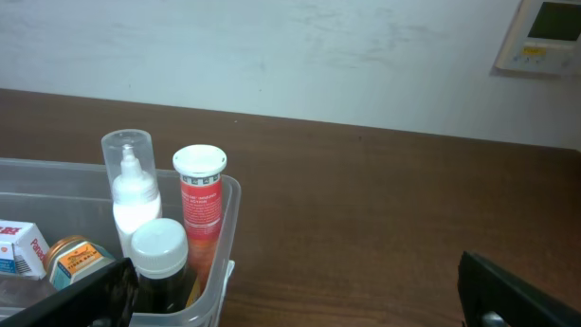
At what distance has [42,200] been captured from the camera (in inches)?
10.16

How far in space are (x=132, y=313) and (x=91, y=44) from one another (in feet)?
2.164

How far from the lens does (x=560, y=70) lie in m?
0.555

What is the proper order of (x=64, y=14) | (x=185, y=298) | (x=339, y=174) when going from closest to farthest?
(x=185, y=298) < (x=339, y=174) < (x=64, y=14)

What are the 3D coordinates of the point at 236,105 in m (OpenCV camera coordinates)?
(-0.111, -0.119, 0.629)

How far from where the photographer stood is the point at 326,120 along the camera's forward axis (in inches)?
25.06

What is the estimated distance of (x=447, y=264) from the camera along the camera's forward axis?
12.93 inches

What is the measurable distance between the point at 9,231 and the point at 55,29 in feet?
1.642

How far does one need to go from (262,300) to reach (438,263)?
19.3 cm

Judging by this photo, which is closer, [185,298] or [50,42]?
[185,298]

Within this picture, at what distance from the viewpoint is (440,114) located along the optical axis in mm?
615

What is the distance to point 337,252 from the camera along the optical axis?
330 mm

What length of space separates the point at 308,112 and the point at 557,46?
0.447 metres

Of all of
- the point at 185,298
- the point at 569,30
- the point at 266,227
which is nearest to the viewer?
the point at 185,298

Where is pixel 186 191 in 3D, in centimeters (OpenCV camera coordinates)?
(-6.9, 1.9, 20.2)

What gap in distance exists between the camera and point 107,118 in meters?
0.554

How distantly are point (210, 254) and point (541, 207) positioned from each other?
468 mm

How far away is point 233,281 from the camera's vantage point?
287mm

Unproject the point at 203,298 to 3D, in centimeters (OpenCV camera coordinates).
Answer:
(-4.7, 7.3, 16.5)

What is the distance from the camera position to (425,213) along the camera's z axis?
401 mm

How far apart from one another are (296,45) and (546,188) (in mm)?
476

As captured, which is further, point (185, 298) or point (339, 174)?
point (339, 174)

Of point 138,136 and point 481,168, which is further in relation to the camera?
point 481,168
